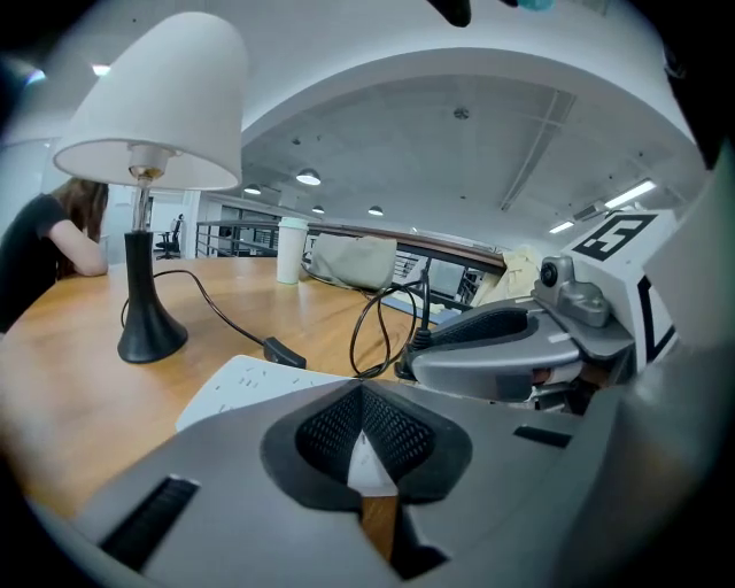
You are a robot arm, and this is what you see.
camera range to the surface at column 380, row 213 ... 5.21 m.
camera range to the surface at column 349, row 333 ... 0.29 m.
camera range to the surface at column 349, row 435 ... 0.08 m.
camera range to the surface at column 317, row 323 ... 0.29 m.
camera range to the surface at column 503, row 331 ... 0.11 m.
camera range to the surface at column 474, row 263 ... 0.59 m.
